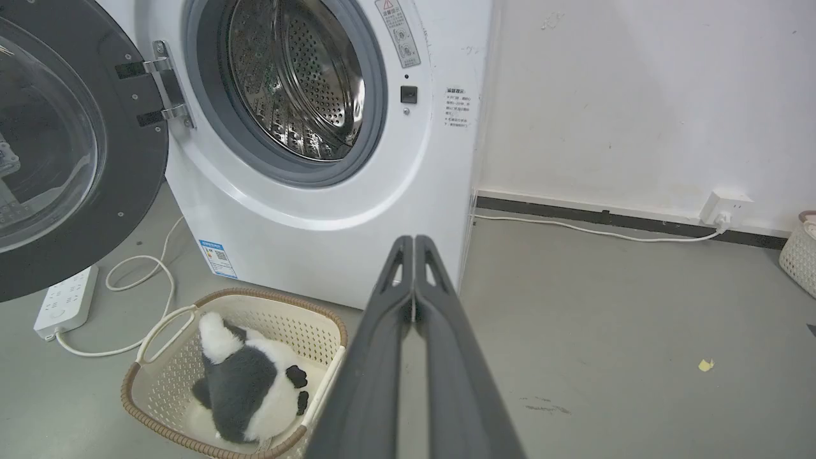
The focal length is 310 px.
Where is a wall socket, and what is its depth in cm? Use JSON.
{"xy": [727, 201], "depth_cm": 81.3}
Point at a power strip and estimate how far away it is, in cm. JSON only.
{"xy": [66, 303], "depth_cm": 70.5}
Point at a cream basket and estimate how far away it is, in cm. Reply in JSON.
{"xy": [293, 320], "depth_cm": 57.1}
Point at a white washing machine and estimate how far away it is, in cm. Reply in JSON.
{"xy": [310, 96], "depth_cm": 83.5}
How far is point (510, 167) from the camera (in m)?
0.966
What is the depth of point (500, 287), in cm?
78.3
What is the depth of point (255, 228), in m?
0.627
